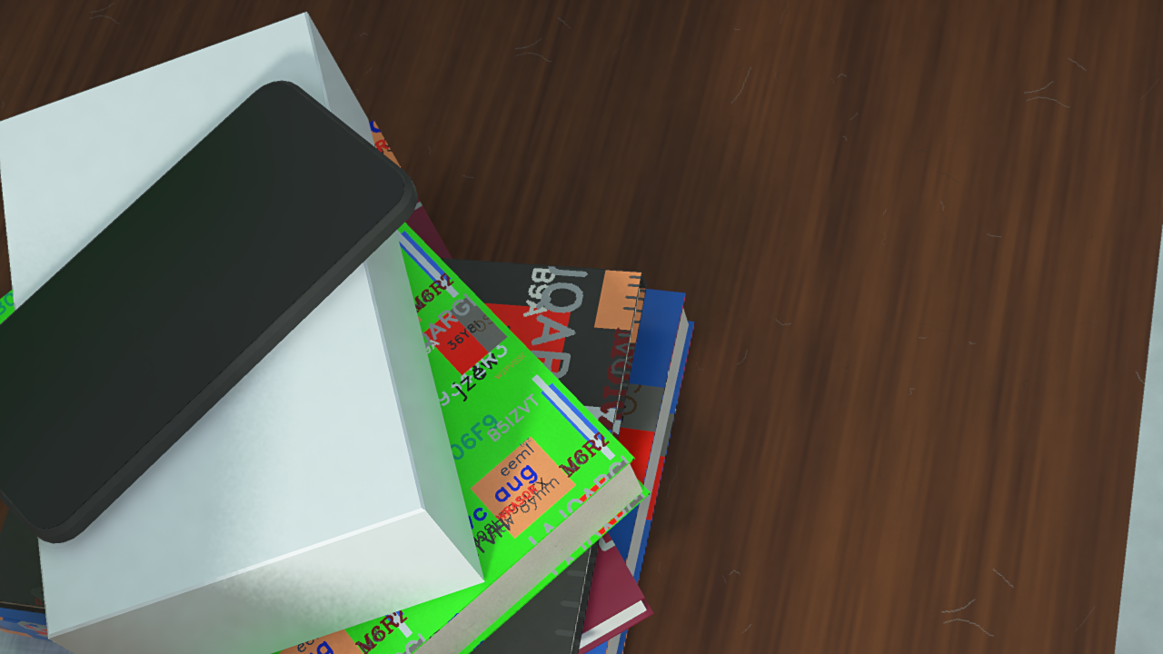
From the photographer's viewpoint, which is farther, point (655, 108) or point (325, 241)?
point (655, 108)

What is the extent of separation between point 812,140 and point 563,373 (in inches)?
6.23

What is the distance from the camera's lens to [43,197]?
49.4cm

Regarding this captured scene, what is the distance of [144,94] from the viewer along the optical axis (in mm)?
505

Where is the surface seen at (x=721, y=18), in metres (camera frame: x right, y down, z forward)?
(0.058, -0.128, 0.659)

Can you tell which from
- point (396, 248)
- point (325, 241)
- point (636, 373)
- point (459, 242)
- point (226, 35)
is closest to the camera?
point (325, 241)

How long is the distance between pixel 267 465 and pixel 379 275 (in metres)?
0.071

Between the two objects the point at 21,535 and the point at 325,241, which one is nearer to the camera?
the point at 325,241

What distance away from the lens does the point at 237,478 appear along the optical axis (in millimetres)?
435

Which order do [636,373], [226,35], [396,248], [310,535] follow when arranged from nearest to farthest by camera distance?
1. [310,535]
2. [396,248]
3. [636,373]
4. [226,35]

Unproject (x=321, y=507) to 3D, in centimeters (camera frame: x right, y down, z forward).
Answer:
(-7.0, 4.9, 42.6)

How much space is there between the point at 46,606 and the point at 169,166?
140 mm

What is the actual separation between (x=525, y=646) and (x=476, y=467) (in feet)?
0.191

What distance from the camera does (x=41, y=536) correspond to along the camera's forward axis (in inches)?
16.99

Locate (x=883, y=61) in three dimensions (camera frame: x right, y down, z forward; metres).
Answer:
(0.121, -0.106, 0.633)

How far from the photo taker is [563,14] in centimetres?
67.7

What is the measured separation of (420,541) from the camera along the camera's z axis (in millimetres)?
436

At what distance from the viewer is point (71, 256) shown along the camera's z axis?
481 mm

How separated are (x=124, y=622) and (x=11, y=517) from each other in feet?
0.480

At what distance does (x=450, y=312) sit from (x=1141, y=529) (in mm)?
982

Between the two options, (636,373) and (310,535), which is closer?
(310,535)

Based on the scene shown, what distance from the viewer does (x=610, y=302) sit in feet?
1.786

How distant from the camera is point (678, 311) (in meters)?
0.571
